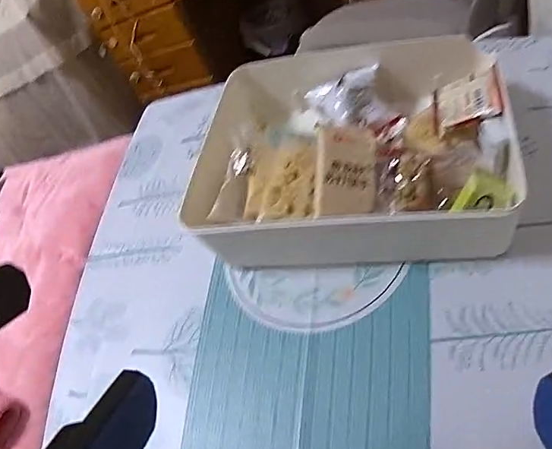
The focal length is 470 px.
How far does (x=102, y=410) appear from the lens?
98 millimetres

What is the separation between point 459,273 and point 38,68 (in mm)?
1640

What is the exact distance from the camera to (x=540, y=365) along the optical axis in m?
0.336

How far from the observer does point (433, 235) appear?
0.383 meters

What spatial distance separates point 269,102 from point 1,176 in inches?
37.64

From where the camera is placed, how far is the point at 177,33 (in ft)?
4.731

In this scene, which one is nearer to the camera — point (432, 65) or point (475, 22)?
point (432, 65)

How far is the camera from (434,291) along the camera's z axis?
1.357 feet

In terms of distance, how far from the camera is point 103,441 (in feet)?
0.300

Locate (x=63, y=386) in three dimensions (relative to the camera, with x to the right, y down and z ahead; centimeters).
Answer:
(-27.0, 19.4, 50.9)

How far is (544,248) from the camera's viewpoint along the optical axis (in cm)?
39.4

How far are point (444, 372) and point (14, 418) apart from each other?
2.314ft

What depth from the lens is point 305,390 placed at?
405mm

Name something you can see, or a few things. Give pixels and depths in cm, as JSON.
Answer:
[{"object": "small table", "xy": [534, 326], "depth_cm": 35.8}, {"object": "white bin", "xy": [367, 242], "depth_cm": 40.5}]

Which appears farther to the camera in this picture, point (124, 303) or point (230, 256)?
point (124, 303)

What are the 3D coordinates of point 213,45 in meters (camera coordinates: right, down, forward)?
(-0.236, -0.634, 1.569)

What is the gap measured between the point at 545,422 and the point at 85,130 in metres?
1.868

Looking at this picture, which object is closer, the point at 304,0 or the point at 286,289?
the point at 286,289
